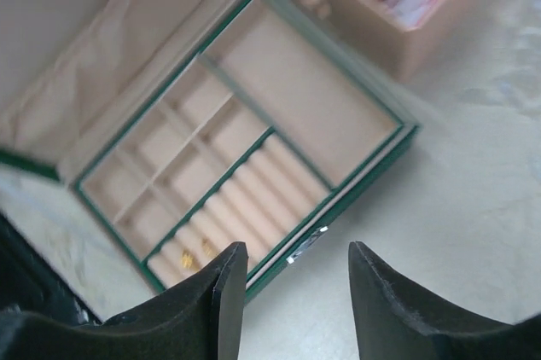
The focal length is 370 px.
How far left or right should I steer the arm to line up with the green jewelry box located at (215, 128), in inches? Digits only. Positive means right.
Answer: -2.6
Does the lid sit on the left-hand side of the gripper in this picture?
Answer: Yep
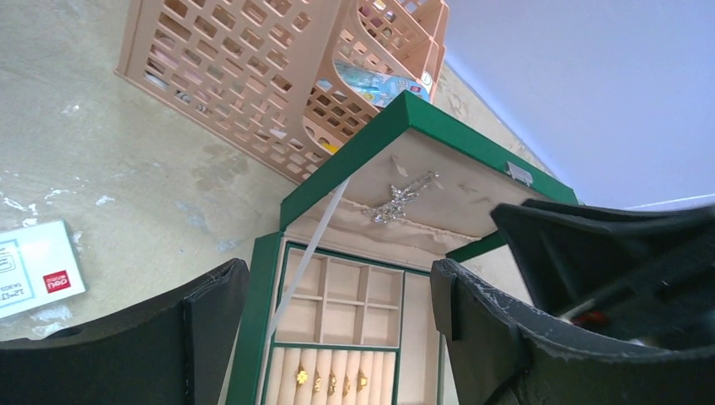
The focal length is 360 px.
How far left or right should I steer the arm to line up with the box located at (393, 204), in inches? Digits only. Use signs: + is right.
Answer: +1.4
